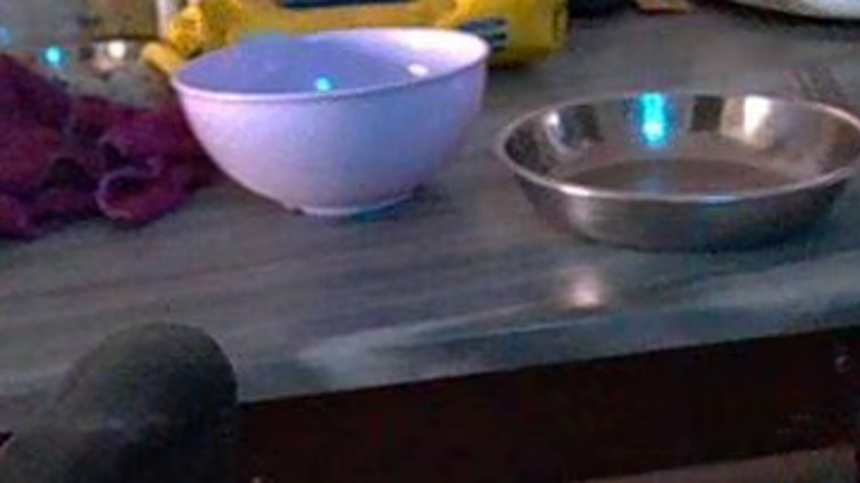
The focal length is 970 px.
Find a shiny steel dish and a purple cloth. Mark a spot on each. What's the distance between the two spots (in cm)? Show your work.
Shiny steel dish: pixel (646, 168), depth ≈ 44.4 cm
Purple cloth: pixel (60, 156), depth ≈ 45.3 cm
Offset in the image plane ≈ 27.3 cm
Depth offset = 45.3 − 44.4 = 0.9 cm
Total distance = √(offset in the image plane² + depth offset²) = √(27.3² + 0.9²) = 27.3 cm
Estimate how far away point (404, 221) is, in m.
0.421
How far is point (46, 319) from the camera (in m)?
0.361
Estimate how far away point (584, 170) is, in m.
0.444
